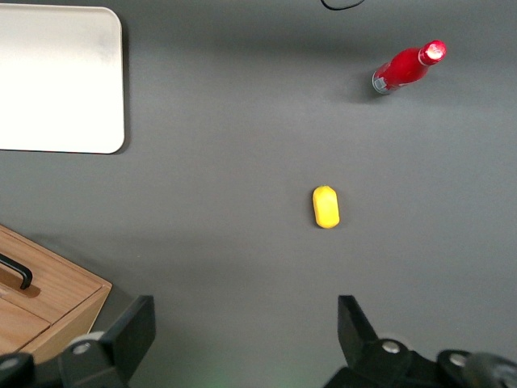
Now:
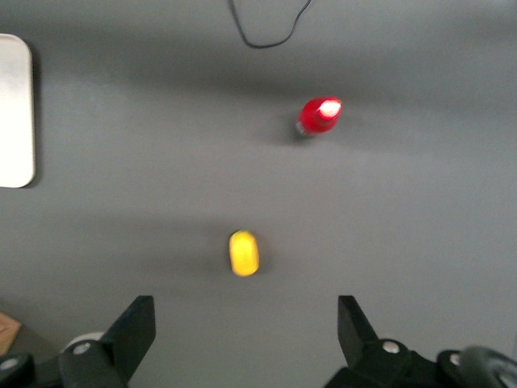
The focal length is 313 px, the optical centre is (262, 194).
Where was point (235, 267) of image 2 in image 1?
[319, 219]
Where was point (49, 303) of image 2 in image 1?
[138, 263]
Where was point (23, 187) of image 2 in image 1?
[114, 153]
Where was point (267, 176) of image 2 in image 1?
[345, 133]
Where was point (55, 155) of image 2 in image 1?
[143, 121]
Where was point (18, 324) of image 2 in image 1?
[108, 284]
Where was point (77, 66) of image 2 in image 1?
[163, 35]
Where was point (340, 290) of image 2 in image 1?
[414, 240]
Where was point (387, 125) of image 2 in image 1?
[459, 79]
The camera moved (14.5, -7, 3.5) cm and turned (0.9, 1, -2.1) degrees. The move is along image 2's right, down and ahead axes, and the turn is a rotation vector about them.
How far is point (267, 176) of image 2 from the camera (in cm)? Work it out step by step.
Match in image 1: (345, 133)
Lens distortion: small
With the camera's turn undone = (345, 133) rotated by (-0.9, -1, 2.1) degrees = (341, 141)
Parallax in x = 341 - 267 = 74 px
Pixels from centre = 341 - 262 = 79 px
Depth = (focal length × move right - pixels from centre × move ahead) / parallax = (313 × 14.5 - 79 × 3.5) / 74 = (4538.5 - 276.5) / 74 = 4262 / 74 = 57.6 cm
